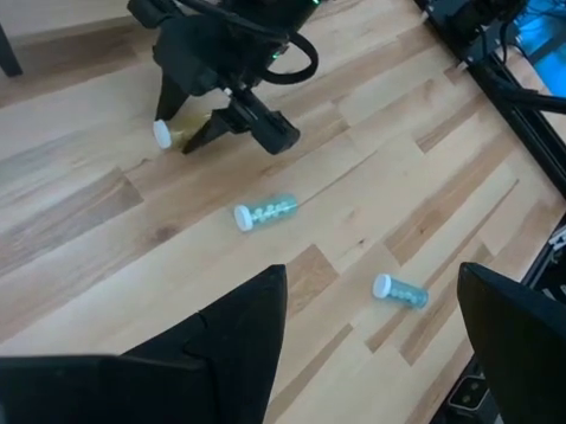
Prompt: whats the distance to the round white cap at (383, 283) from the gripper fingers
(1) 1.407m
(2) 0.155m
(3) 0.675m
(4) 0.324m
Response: (4) 0.324m

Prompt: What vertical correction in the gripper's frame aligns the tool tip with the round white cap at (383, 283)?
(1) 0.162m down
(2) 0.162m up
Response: (1) 0.162m down

